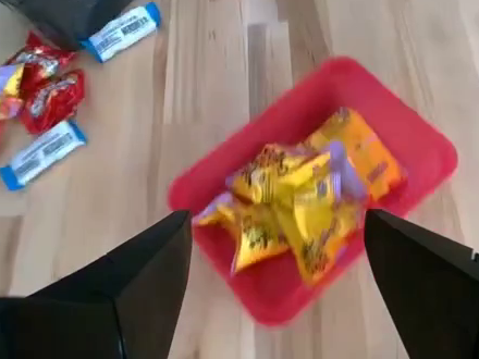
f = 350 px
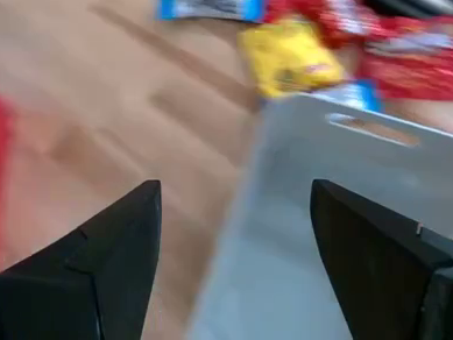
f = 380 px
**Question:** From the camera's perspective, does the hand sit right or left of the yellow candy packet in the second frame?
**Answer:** Left

